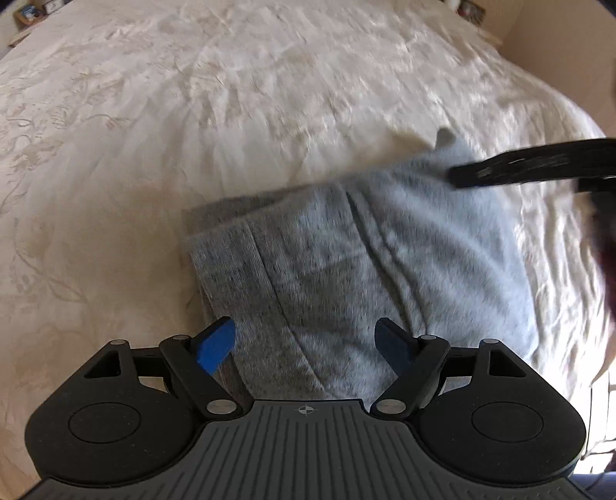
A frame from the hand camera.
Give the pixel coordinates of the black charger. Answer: I can't answer that: there isn't a black charger in the photo.
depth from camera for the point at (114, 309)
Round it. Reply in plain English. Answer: Roughly 7 inches.
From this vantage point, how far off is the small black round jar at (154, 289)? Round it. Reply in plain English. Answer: I can't see the small black round jar here.
